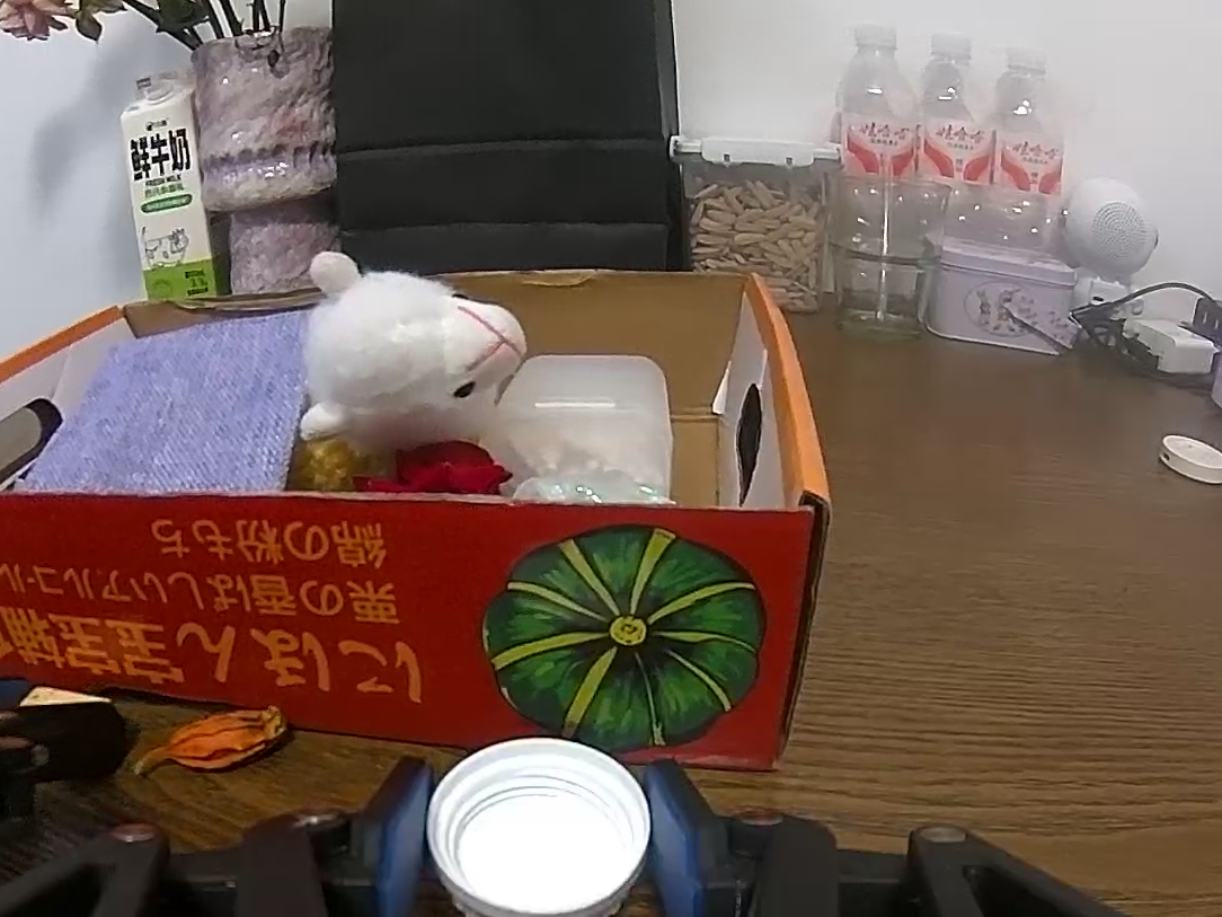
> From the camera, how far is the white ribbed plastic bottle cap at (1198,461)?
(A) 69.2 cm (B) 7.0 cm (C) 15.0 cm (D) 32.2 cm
D
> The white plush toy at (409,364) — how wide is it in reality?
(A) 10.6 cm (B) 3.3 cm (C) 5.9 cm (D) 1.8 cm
C
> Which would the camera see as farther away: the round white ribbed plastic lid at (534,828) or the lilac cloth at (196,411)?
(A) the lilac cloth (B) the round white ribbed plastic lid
A
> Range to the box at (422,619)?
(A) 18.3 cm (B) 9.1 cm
A
